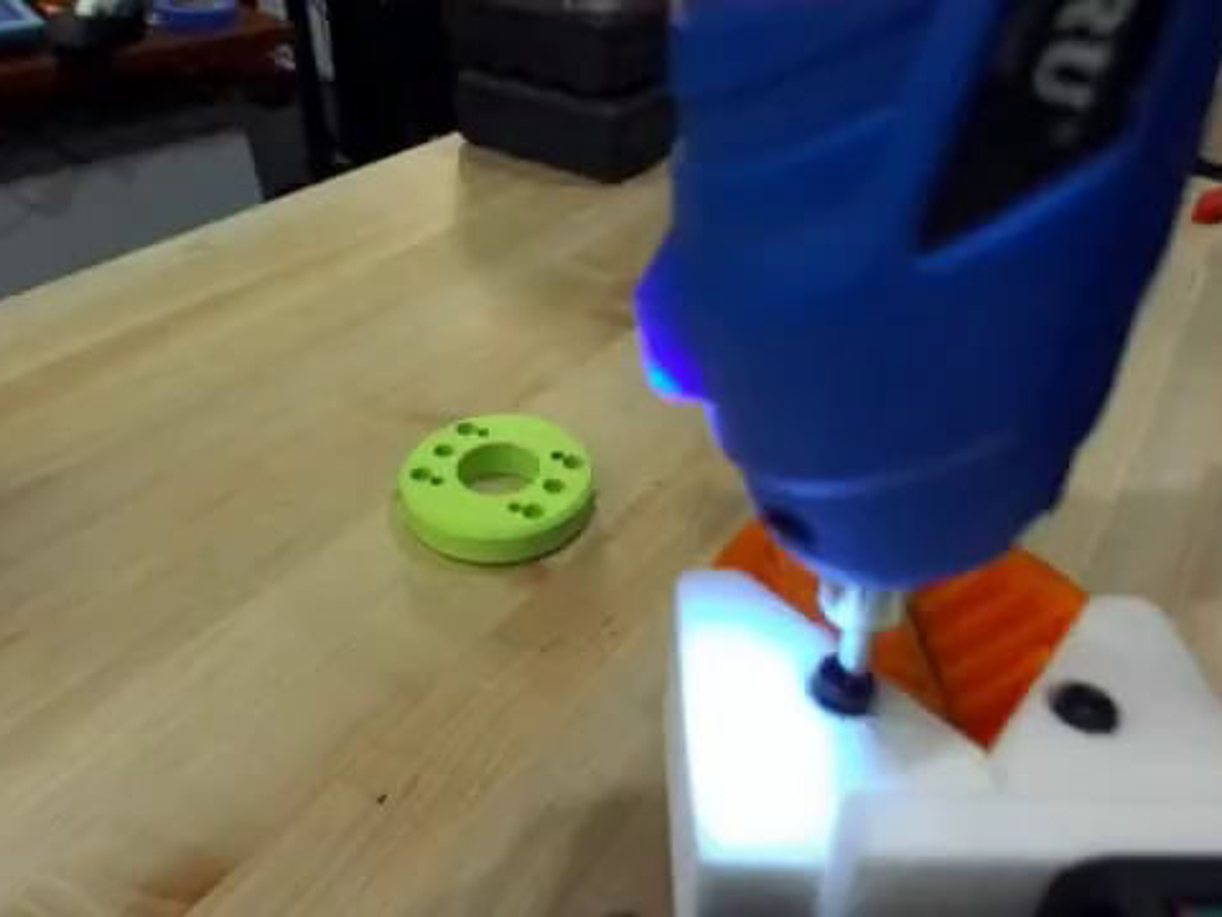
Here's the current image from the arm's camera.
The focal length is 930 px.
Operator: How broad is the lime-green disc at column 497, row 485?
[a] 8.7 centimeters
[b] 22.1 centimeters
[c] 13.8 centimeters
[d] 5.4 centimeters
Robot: a
